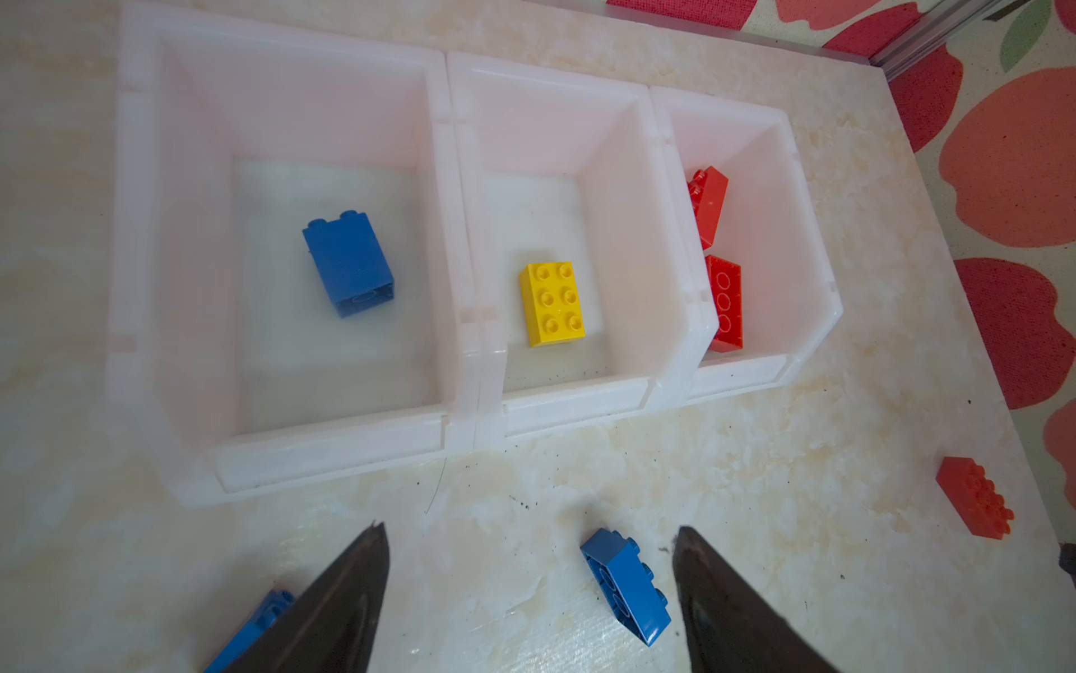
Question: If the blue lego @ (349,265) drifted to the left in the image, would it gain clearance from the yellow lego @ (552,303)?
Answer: yes

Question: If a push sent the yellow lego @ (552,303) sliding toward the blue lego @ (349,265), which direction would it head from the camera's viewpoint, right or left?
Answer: left

